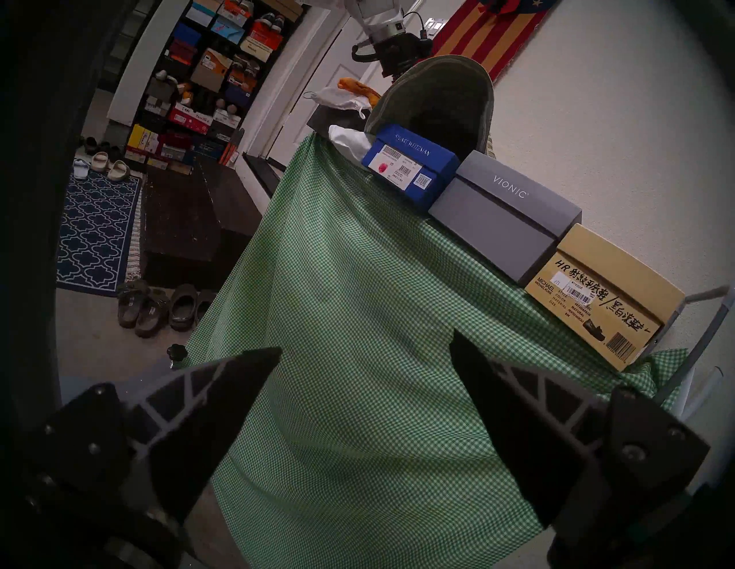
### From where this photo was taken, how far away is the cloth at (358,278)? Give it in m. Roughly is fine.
0.52 m

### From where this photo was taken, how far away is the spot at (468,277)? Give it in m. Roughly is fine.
0.40 m

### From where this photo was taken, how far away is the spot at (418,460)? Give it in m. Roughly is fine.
0.37 m

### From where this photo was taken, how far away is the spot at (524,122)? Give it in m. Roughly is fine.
0.66 m

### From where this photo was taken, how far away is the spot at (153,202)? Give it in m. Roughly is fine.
1.29 m

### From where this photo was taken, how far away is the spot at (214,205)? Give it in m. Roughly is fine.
1.28 m

